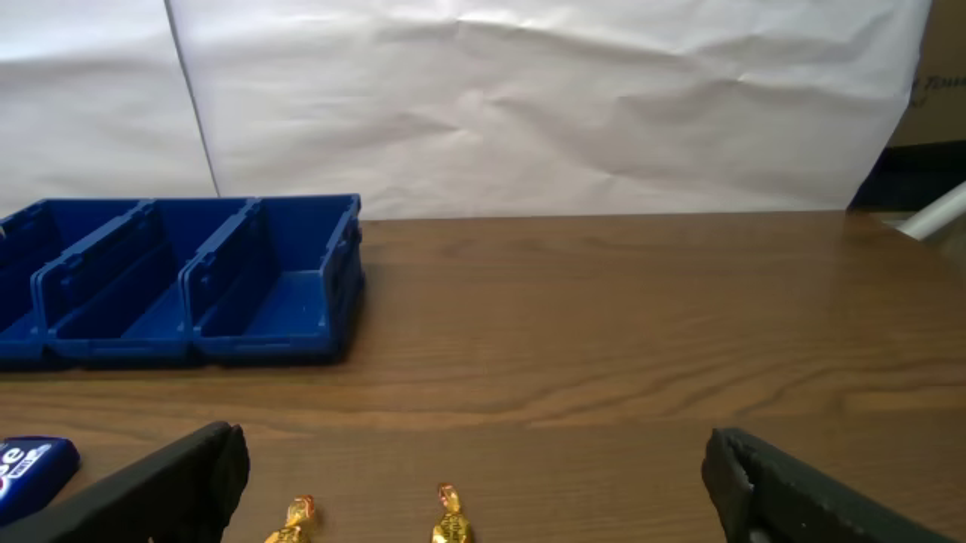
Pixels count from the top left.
<question>If I'm the end effector, what's the offset to the blue pack at (x=30, y=465) from my fingertips?
Options: left by 248 mm, then down by 145 mm, then forward by 110 mm | right by 248 mm, then up by 145 mm, then forward by 110 mm | left by 248 mm, then up by 145 mm, then forward by 110 mm | right by 248 mm, then down by 145 mm, then forward by 110 mm</question>
<answer>left by 248 mm, then down by 145 mm, then forward by 110 mm</answer>
